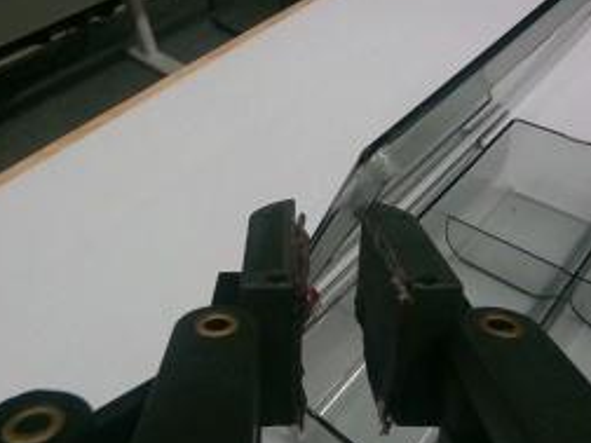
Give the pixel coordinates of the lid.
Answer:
(488, 78)

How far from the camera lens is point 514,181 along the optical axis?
0.912ft

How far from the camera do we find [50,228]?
30.6 cm

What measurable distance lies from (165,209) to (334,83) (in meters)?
0.167

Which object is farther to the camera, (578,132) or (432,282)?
(578,132)

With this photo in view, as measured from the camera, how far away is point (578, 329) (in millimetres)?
219

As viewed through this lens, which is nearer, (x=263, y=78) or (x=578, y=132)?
(x=578, y=132)

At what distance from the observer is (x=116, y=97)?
5.242ft

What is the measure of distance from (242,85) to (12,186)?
7.21 inches

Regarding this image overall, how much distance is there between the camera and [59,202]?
322 millimetres

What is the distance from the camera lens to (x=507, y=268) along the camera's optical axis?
243mm

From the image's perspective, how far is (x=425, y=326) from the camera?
0.075 metres

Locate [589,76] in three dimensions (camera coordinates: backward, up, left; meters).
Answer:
(-0.358, 0.101, -0.204)

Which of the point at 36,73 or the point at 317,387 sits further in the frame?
the point at 36,73

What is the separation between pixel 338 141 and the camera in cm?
33.5

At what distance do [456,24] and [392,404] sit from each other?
420 mm

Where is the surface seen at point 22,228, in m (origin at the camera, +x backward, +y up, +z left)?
(-0.309, -0.004, 0.170)

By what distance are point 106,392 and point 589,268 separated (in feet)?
0.749
